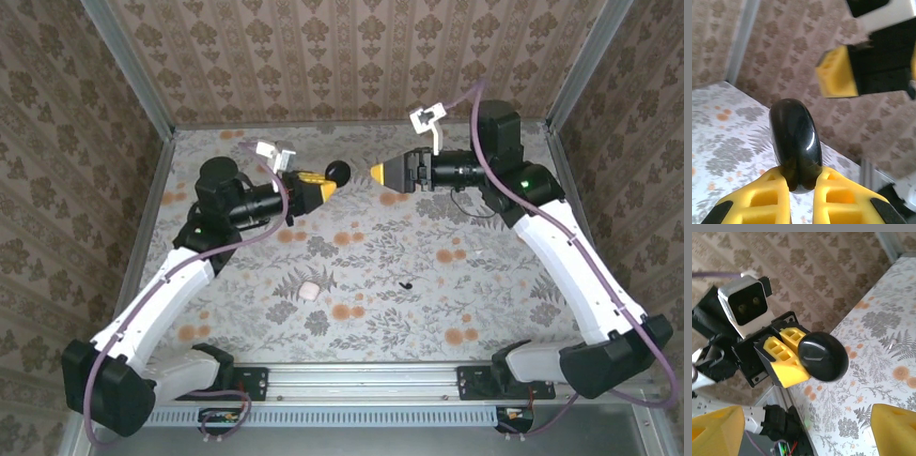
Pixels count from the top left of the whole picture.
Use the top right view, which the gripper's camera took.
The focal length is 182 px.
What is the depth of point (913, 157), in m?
0.723
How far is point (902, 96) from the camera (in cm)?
66.4
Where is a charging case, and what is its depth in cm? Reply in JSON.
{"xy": [795, 144], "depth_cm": 7.4}
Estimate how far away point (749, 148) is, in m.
0.569
